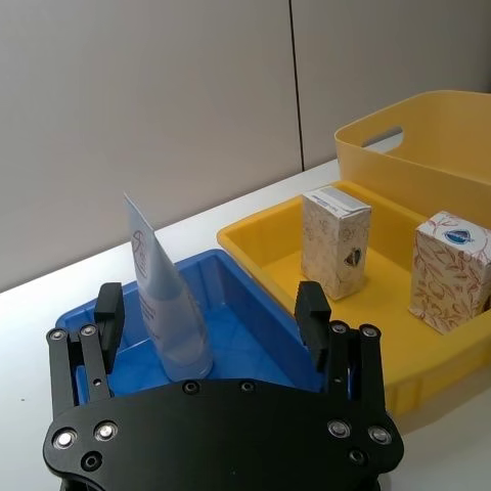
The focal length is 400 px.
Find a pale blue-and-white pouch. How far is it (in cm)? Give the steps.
Position in the image: (166, 299)
Endpoints: (139, 297), (182, 278)
Size in pixels = sqrt((182 - 139)^2 + (297 - 278)^2) = 47 px
Actual size ≈ 3.6 cm
Distance from the camera = focal length * actual size / size in pixels = 400 * 3.6 / 47 = 30.6 cm
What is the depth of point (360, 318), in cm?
39.0
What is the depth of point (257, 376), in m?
0.355
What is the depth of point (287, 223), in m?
0.465
